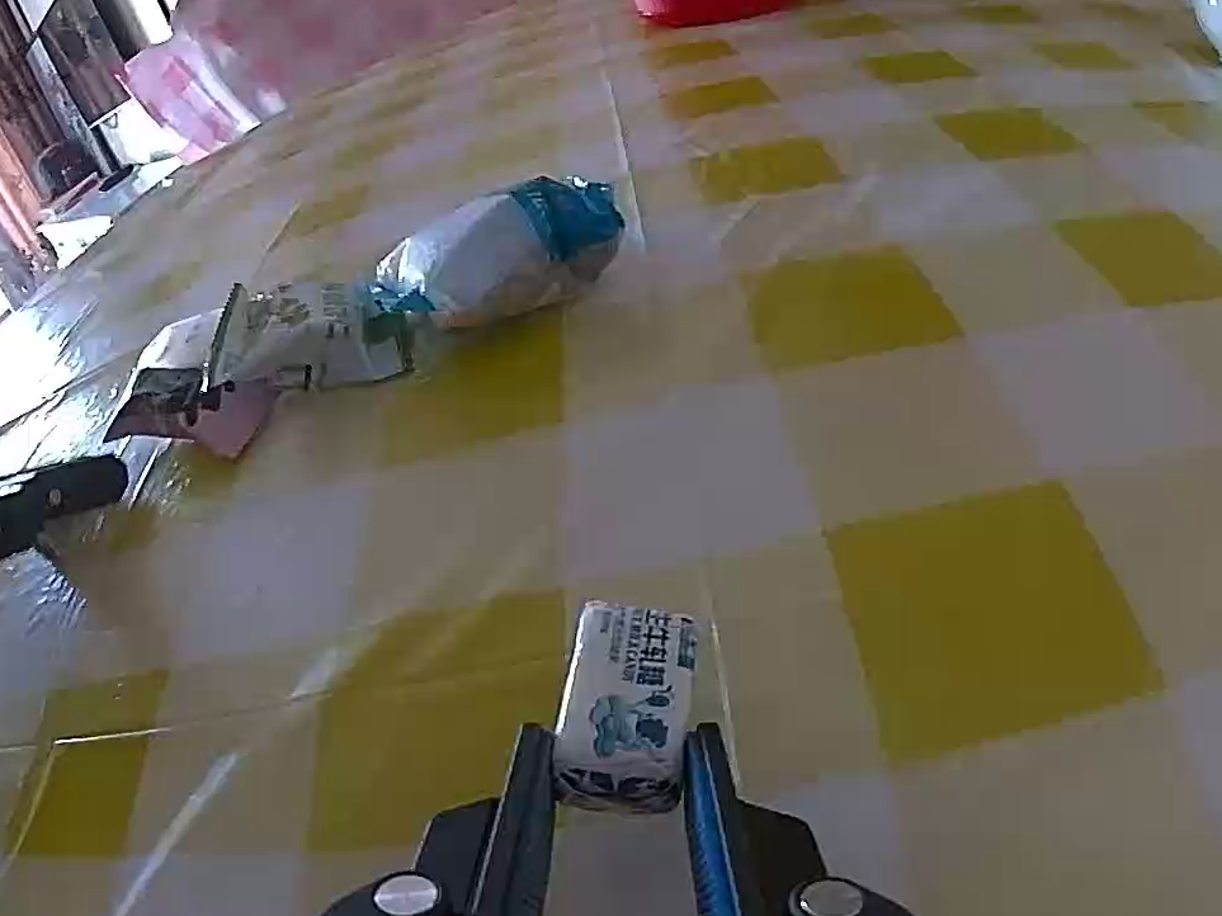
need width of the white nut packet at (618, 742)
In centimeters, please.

1.9 centimetres.

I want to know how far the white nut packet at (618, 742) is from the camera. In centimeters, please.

11.0 centimetres.

